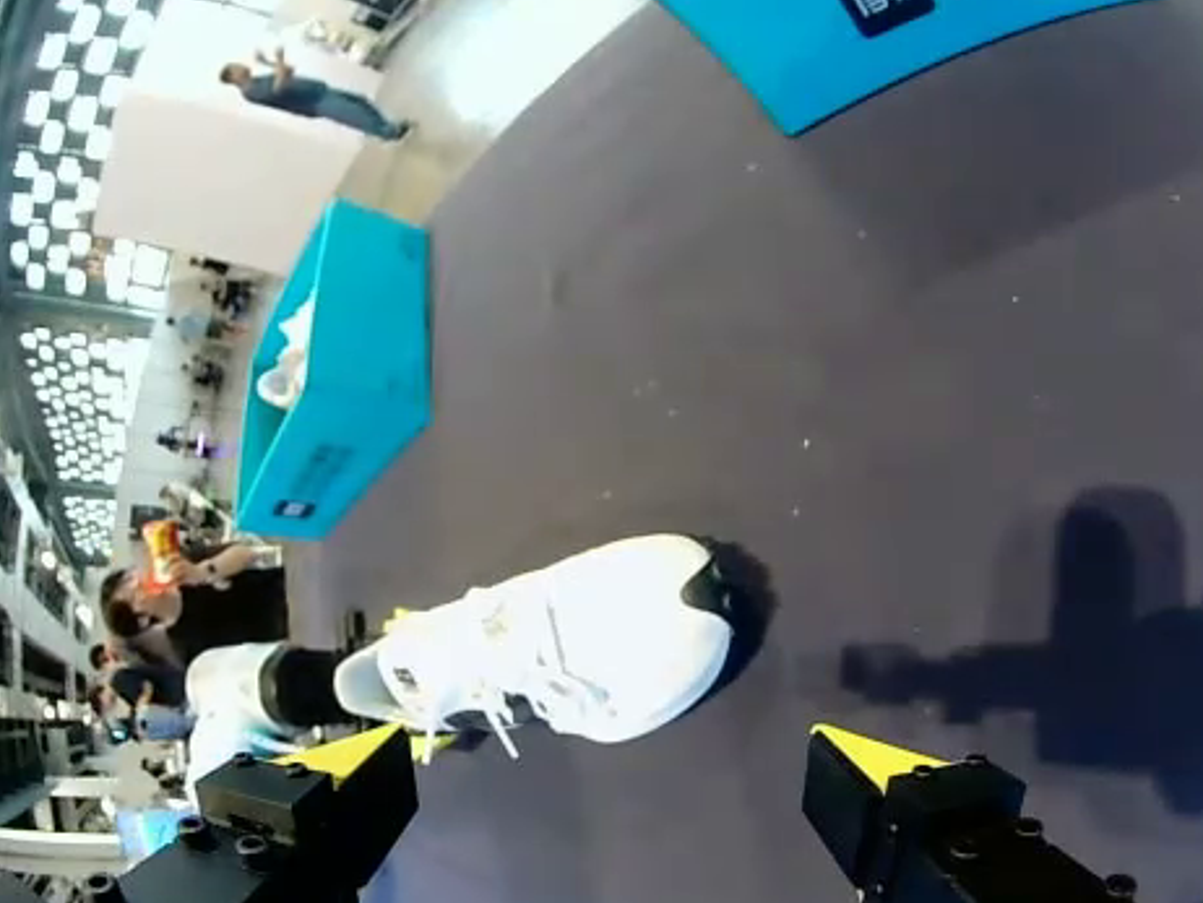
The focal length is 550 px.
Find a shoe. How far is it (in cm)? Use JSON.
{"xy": [561, 638], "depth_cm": 26.5}
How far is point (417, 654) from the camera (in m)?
0.296
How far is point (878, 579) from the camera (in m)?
0.232
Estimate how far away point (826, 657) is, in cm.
24.6
